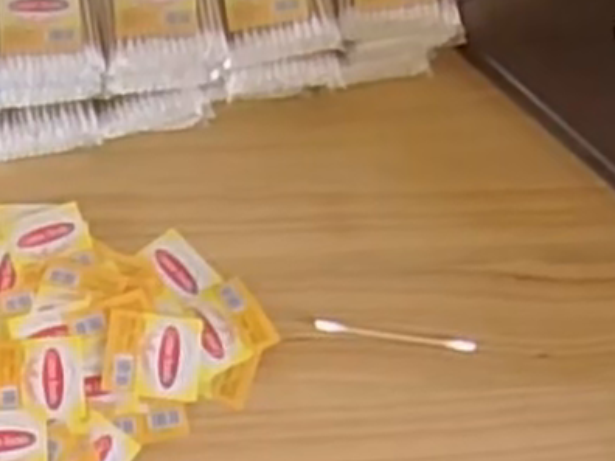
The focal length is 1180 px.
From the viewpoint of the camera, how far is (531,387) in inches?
22.03

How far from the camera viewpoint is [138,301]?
0.56 meters

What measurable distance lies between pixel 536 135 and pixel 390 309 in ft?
0.47

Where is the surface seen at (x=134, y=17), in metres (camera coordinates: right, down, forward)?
(-0.084, -0.103, 0.563)

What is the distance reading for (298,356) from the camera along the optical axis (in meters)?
0.56

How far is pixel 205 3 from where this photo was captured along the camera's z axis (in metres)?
0.57

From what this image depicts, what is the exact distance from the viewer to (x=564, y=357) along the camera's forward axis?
1.871ft

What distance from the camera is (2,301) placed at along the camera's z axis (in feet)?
1.81

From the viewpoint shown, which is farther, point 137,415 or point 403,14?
point 403,14

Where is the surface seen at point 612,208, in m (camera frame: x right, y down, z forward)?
(0.153, -0.012, 0.627)

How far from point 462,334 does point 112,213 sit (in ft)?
0.58

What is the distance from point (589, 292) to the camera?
0.59 meters

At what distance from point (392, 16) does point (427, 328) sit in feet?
0.50

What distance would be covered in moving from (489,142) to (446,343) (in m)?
0.13

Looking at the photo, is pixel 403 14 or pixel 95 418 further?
pixel 403 14

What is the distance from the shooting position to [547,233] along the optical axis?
0.61m

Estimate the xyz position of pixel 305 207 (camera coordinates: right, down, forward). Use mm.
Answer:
(-2, -12, 607)

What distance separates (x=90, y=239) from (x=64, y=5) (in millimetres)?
116

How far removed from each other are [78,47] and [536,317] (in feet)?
0.82

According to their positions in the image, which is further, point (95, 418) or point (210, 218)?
point (210, 218)

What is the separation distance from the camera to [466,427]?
0.55m
